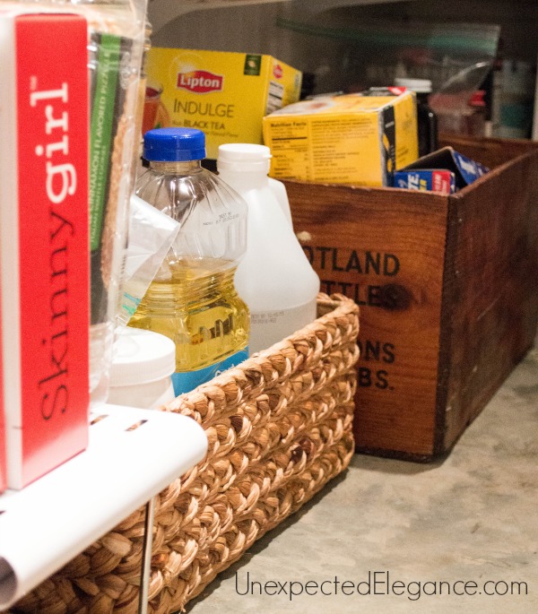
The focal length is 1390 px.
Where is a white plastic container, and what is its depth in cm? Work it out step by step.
Location: (267, 251)
Edges: (244, 143), (287, 335)
Size in pixels = sqrt((287 - 244)^2 + (335 - 143)^2) = 197 px
True size ≈ 17.2 cm
Depth = focal length * true size / size in pixels = 1390 * 17.2 / 197 = 121.4 cm
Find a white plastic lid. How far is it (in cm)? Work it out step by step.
Location: (141, 358)
Edges: (110, 367), (175, 349)
Size in pixels = sqrt((175 - 110)^2 + (367 - 349)^2) = 67 px
True size ≈ 4.8 cm
Depth = focal length * true size / size in pixels = 1390 * 4.8 / 67 = 99.6 cm
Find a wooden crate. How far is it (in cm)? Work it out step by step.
Location: (431, 292)
Edges: (410, 459), (453, 139)
Size in pixels = sqrt((453 - 410)^2 + (459 - 139)^2) = 323 px
True size ≈ 31.7 cm
Depth = focal length * true size / size in pixels = 1390 * 31.7 / 323 = 136.4 cm
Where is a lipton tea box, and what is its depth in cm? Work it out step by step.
Location: (216, 92)
Edges: (146, 90), (299, 94)
Size in pixels = sqrt((299 - 146)^2 + (94 - 90)^2) = 153 px
True size ≈ 15.0 cm
Depth = focal length * true size / size in pixels = 1390 * 15.0 / 153 = 136.3 cm
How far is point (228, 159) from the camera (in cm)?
120.7
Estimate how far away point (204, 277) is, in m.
1.13
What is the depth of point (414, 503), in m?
1.29
